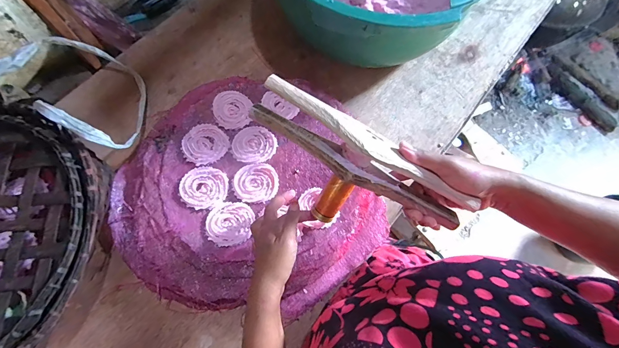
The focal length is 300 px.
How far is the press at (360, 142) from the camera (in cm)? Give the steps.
Opposite edges: (266, 78), (476, 210)
Actual span ≈ 31.8 cm
Apparent span = √((476 - 266)² + (210 - 78)²) = 248 px
Distance = focal length · actual span / apparent span = 300 · 31.8 / 248 = 38.5 cm
